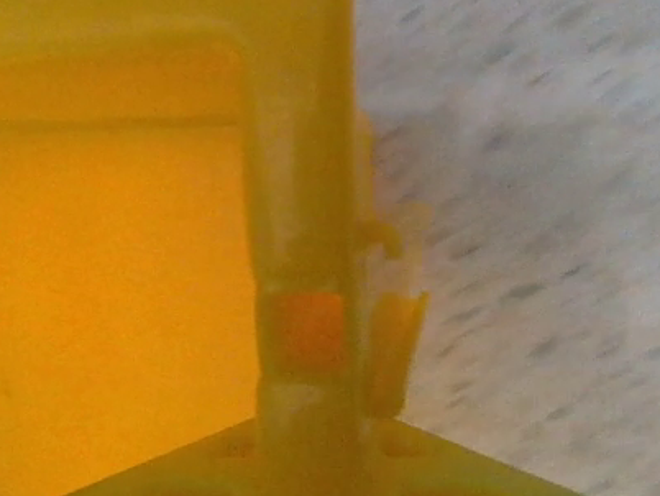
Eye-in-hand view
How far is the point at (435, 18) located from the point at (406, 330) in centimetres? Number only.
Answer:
6.2
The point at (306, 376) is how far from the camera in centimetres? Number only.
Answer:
5.8
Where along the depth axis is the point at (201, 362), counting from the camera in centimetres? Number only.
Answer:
14.2
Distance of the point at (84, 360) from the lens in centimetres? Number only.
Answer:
14.7
